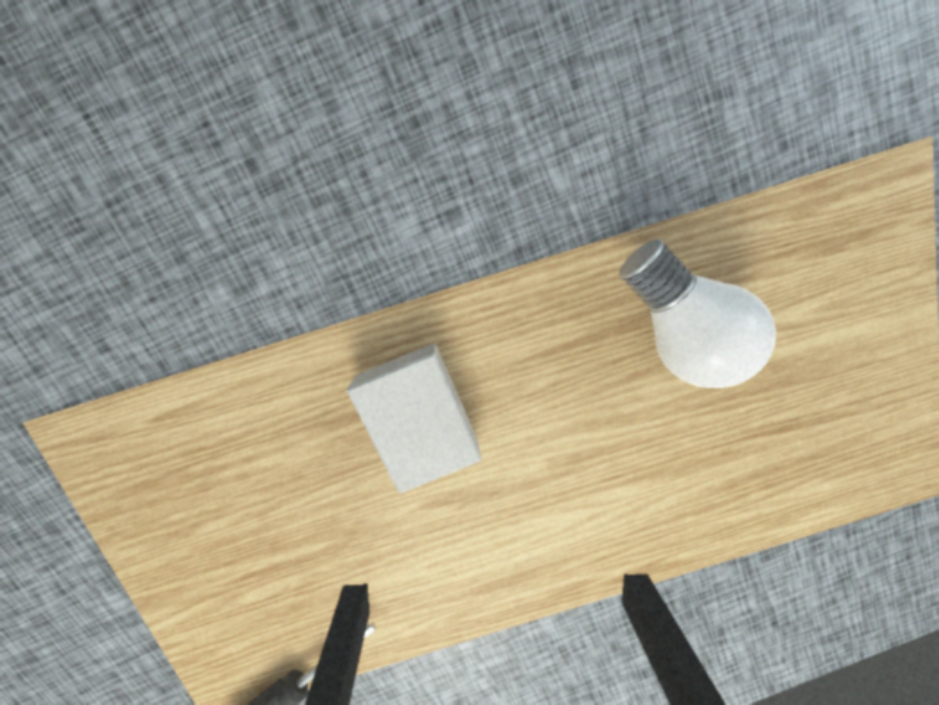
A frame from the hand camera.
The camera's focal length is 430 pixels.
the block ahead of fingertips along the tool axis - 11.5 cm.
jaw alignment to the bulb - 10.5 cm to the right / 5.5 cm up.
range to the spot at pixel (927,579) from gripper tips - 38.7 cm.
